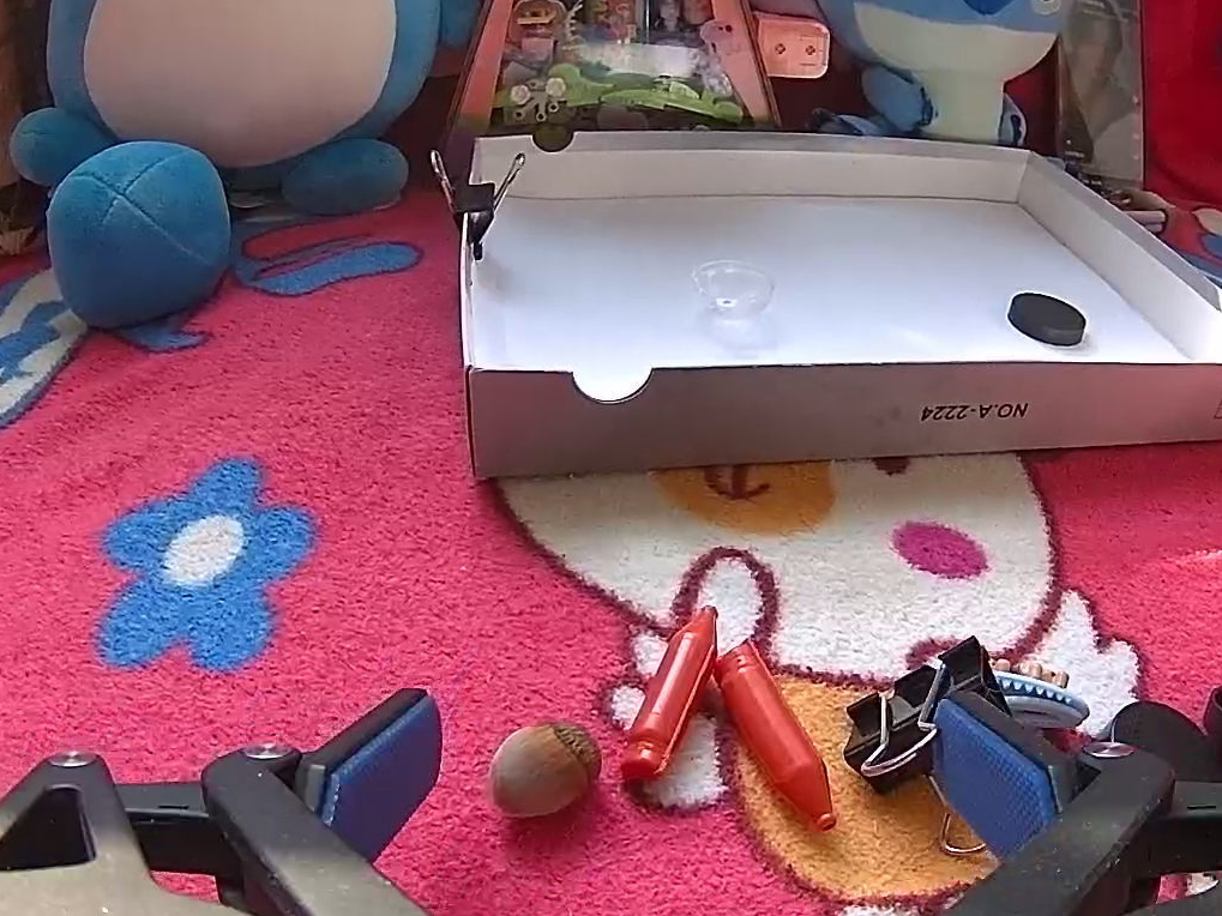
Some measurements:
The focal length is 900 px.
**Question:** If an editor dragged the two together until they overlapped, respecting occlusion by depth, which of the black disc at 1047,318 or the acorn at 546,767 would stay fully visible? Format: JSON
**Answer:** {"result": "the acorn"}

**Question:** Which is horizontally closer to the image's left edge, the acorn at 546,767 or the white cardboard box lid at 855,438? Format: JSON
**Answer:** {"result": "the acorn"}

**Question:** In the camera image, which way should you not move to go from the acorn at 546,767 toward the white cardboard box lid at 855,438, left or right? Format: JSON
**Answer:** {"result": "left"}

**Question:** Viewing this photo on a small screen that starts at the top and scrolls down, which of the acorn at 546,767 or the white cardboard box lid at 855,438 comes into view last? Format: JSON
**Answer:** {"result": "the acorn"}

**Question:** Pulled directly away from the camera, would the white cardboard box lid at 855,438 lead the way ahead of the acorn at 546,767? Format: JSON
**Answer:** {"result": "yes"}

